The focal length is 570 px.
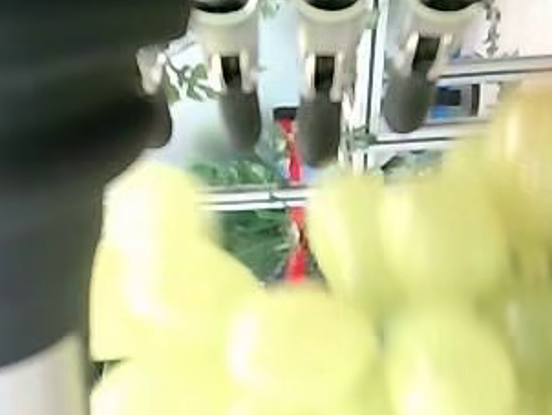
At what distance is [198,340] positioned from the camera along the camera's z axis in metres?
0.122

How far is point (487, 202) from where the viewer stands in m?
0.129

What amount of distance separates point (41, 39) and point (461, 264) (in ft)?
0.317

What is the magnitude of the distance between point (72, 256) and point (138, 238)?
0.061 meters

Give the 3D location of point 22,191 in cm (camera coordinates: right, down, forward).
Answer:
(-2.5, -0.2, 5.6)

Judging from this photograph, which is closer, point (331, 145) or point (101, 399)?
point (101, 399)

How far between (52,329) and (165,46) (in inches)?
1.45

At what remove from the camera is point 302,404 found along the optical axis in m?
0.113

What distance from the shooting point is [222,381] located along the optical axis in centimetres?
12.0

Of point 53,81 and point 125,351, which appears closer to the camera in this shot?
point 53,81

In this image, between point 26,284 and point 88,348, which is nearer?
point 26,284

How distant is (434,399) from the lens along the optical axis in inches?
4.36

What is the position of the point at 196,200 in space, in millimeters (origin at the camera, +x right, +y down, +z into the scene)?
(-19, -2, 139)

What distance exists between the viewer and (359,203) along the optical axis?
0.129m

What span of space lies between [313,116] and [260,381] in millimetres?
99

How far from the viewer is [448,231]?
0.408 ft

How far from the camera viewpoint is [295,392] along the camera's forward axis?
0.365 feet
